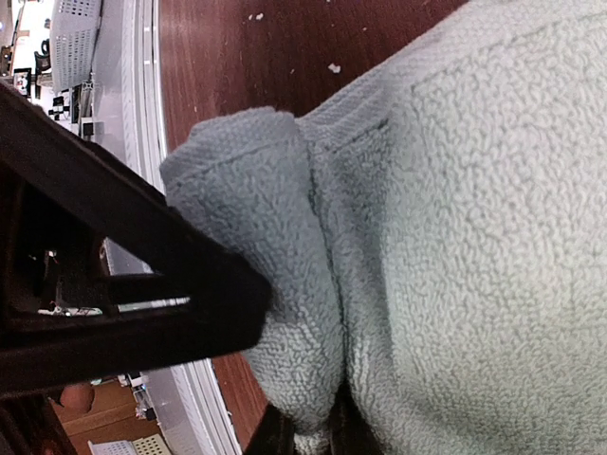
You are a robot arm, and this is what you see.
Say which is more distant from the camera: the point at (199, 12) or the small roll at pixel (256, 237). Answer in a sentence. As for the point at (199, 12) and the small roll at pixel (256, 237), the farther away is the point at (199, 12).
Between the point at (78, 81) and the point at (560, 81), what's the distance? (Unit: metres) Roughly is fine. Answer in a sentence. As the crow flies, the point at (78, 81) to the point at (560, 81) is 0.94m.
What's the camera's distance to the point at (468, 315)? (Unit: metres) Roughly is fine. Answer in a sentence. The point at (468, 315) is at a depth of 0.06m.
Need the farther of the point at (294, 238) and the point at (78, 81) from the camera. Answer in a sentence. Between the point at (294, 238) and the point at (78, 81), the more distant from the lens is the point at (78, 81).
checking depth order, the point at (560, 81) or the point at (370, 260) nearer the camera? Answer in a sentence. Between the point at (560, 81) and the point at (370, 260), the one closer to the camera is the point at (560, 81).
